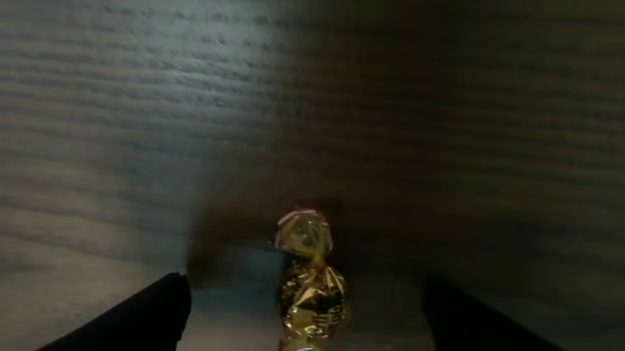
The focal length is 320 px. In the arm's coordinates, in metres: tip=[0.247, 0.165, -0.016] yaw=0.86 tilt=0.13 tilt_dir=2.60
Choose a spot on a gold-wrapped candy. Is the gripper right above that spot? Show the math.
Gold-wrapped candy: pixel (313, 289)
Spot straight below the gripper: (311, 276)
Offset right in the image ~ 0.001 m
Offset up in the image ~ 0.002 m
Image right, in the arm's axes = (cos(yaw), sin(yaw)) = (cos(0.86), sin(0.86)) = (0.652, 0.758)
Image up, in the arm's axes = (-sin(yaw), cos(yaw)) = (-0.758, 0.652)
Move = offset right * image right + offset up * image up = 0.001 * (0.652, 0.758) + 0.002 * (-0.758, 0.652) = (-0.001, 0.002) m
New position = tip + move = (0.247, 0.165) + (-0.001, 0.002) = (0.246, 0.167) m
Distance to move = sqrt((-0.001)**2 + 0.002**2) = 0.002 m
Lined up (within 0.02 m)? 0.002 < 0.02, so yes
